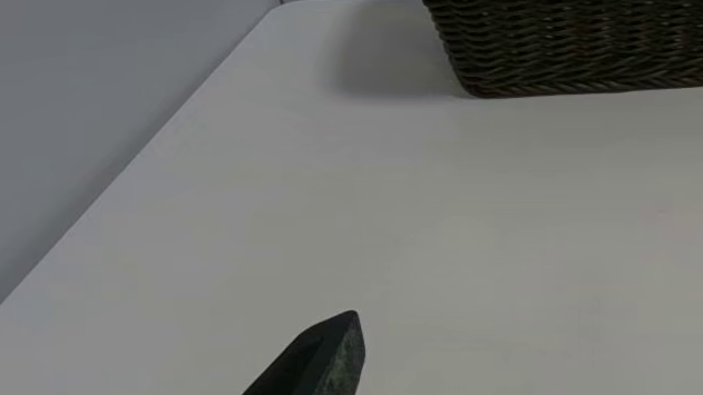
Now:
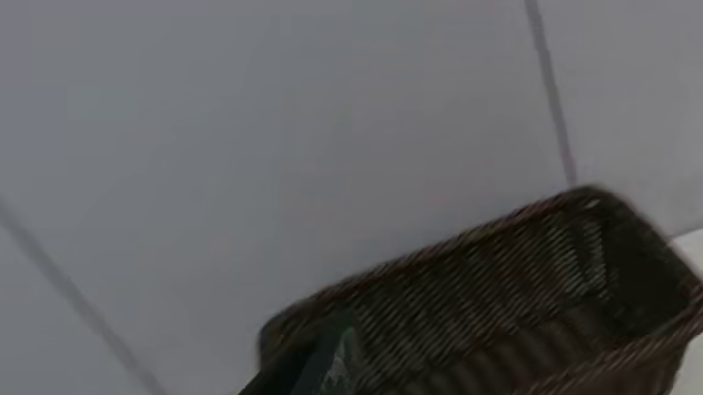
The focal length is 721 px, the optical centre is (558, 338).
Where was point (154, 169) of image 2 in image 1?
out of view
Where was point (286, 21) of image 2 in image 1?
out of view
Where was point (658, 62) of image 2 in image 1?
out of view
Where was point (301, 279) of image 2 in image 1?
out of view
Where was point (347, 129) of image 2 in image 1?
out of view
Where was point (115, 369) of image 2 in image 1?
out of view
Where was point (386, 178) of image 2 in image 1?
out of view
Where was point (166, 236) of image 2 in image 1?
out of view
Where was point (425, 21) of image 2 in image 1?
out of view
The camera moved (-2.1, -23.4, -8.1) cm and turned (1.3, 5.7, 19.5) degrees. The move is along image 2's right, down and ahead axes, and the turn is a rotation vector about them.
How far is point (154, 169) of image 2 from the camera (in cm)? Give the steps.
In image 1: out of view, so can't triangulate
Depth by eye ≈ 51.3 cm
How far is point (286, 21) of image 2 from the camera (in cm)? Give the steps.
In image 1: out of view, so can't triangulate
Depth by eye ≈ 47.7 cm
